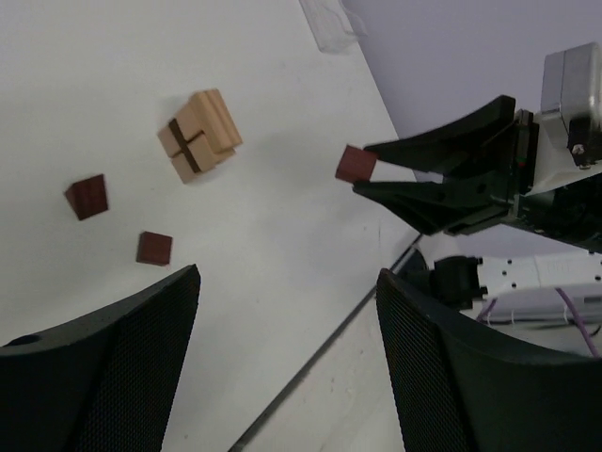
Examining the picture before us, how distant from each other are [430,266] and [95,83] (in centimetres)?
67.8

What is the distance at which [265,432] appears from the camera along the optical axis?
0.412m

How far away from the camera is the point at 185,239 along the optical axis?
1.322 ft

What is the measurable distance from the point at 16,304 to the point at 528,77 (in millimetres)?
839

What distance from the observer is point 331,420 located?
48.6 centimetres

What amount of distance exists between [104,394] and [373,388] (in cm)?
55.6

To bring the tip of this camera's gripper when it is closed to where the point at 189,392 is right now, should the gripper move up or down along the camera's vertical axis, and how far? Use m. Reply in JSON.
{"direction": "down", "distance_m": 0.147}

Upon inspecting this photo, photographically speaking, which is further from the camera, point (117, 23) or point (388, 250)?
point (388, 250)

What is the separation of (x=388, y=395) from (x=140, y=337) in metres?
0.588

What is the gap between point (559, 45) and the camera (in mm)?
643

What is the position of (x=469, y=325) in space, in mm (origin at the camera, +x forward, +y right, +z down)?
(89, 41, 23)

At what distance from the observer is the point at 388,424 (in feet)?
1.911

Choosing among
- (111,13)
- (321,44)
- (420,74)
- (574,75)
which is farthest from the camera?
(420,74)

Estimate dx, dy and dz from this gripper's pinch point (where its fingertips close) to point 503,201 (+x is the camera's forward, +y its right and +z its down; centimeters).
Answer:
(8.6, 13.7, -3.5)

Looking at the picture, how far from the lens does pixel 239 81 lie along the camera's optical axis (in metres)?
0.516

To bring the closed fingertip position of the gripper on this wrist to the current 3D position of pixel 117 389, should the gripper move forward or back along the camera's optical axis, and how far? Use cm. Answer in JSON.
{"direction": "back", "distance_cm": 6.5}

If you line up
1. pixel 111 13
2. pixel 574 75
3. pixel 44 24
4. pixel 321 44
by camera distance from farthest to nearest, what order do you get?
pixel 321 44 → pixel 111 13 → pixel 44 24 → pixel 574 75

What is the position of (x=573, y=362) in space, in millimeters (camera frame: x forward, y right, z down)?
(42, 31, 15)

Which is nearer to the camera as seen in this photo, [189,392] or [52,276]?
[52,276]

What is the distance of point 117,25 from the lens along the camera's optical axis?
15.80 inches

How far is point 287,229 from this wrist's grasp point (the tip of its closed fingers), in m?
0.368

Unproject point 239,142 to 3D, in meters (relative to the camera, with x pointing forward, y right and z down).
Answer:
(0.371, -0.061, -0.086)

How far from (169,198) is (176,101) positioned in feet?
0.403

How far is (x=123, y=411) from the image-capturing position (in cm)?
8.8

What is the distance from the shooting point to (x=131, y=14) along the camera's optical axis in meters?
0.417

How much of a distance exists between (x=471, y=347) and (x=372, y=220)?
615 millimetres
